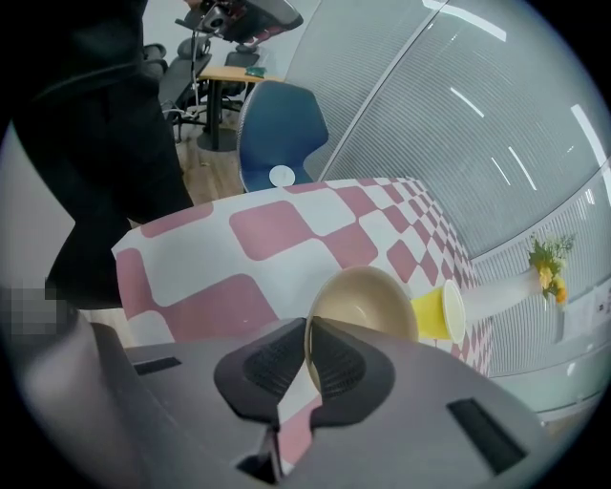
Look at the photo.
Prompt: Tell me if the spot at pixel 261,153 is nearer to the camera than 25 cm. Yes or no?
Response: no

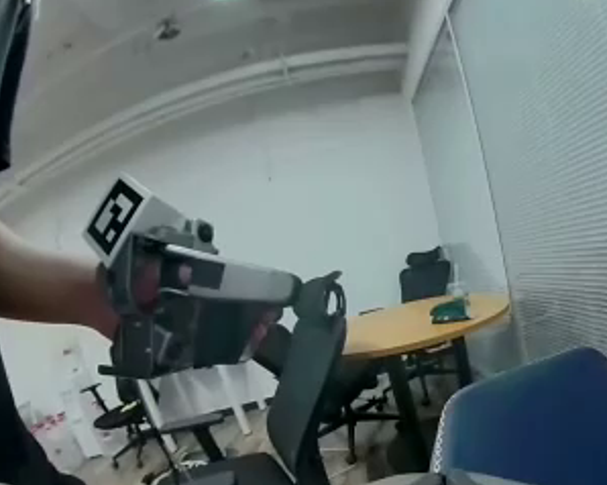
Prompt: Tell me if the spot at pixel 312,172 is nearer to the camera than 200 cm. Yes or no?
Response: no

